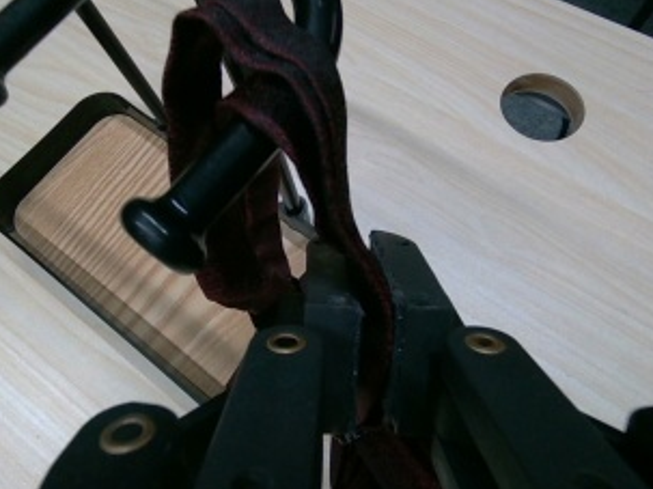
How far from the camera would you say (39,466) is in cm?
23.0

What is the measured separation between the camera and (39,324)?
0.837 feet

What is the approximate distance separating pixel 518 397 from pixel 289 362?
0.102 ft

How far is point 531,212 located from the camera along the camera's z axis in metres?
0.261

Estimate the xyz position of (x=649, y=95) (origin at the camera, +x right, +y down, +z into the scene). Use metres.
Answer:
(0.193, -0.089, 0.282)

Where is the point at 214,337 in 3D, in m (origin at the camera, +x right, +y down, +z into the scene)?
(-0.057, 0.047, 0.237)

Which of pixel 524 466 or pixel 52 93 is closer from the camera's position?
pixel 524 466

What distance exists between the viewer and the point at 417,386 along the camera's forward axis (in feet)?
0.268

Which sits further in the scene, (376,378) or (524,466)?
(376,378)

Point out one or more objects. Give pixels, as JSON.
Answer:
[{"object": "dark maroon strap", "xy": [289, 123]}]

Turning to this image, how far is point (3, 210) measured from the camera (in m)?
0.259

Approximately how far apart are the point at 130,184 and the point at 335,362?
0.754ft

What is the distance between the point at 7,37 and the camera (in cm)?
7.5

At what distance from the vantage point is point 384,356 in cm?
8.2

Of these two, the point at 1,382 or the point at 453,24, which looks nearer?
the point at 1,382

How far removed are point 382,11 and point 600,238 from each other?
20.0 centimetres

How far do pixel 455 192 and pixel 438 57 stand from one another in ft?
0.318

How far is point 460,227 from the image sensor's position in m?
0.261
